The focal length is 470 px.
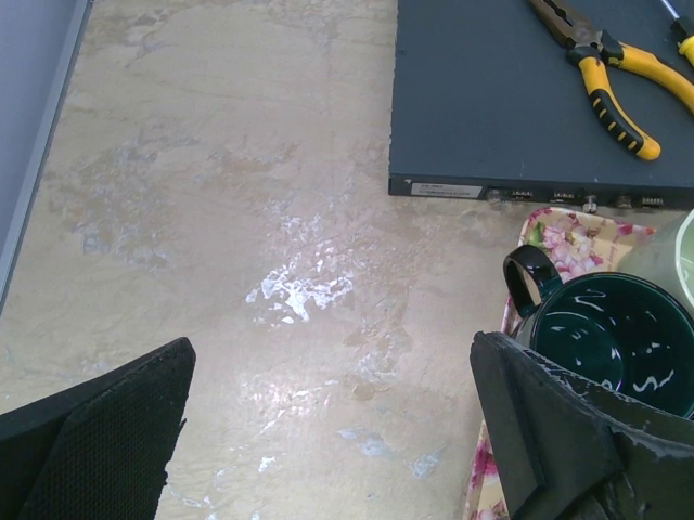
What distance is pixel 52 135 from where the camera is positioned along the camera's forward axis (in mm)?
410

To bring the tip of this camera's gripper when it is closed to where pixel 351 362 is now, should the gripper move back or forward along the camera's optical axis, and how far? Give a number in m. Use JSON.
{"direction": "forward", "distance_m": 0.182}

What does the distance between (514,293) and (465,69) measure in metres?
0.17

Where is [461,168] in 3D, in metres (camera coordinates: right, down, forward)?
(0.078, -0.063, 0.316)

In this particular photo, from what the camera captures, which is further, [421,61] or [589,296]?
[421,61]

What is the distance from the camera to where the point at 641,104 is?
1.041 feet

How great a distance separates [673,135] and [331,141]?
0.25m

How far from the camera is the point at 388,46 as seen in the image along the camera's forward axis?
1.312 feet

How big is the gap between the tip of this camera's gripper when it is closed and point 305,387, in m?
0.19

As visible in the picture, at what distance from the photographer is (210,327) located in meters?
0.34

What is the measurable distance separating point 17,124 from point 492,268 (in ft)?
1.36

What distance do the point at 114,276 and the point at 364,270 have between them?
7.55 inches

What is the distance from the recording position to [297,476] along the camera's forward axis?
31.3 cm

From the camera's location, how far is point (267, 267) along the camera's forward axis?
35.4 cm

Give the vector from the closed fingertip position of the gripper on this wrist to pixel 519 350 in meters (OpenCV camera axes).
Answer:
(0.048, -0.003, -0.028)

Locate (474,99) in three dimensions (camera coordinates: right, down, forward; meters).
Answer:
(0.091, -0.115, 0.330)

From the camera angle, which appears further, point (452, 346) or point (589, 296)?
point (452, 346)

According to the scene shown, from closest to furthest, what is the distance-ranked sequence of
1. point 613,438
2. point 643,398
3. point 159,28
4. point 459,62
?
point 613,438
point 643,398
point 459,62
point 159,28

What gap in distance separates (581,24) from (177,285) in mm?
354

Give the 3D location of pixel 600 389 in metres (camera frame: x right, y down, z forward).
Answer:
(0.053, 0.027, 0.094)

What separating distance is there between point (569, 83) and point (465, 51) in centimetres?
7.8

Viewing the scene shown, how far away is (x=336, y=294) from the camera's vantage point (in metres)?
0.34

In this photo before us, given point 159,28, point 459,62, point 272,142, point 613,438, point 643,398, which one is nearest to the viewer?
point 613,438

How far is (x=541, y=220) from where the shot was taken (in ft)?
1.10

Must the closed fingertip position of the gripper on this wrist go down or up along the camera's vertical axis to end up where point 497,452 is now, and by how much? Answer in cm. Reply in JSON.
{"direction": "down", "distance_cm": 2.6}

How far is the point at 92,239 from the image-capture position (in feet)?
1.22

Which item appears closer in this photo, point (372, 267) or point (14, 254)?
point (372, 267)
